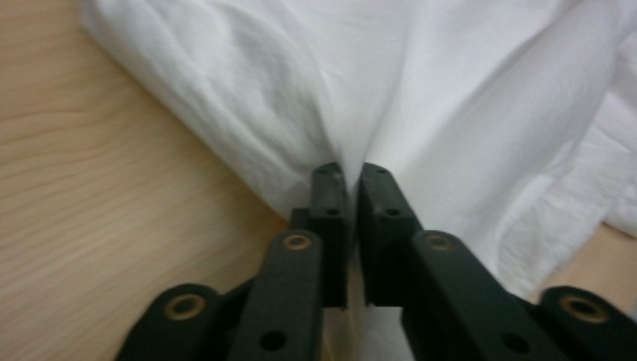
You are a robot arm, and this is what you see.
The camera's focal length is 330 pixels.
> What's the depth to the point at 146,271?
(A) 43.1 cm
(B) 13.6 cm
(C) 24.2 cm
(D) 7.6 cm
B
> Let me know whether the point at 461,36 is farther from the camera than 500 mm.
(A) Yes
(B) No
B
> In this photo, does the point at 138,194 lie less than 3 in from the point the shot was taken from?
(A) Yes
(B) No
B
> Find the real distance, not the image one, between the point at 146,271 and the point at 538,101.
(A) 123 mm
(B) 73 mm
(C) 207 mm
C
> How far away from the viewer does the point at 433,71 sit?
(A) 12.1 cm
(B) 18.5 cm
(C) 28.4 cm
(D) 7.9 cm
B
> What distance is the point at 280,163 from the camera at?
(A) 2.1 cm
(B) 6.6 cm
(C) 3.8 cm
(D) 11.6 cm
D
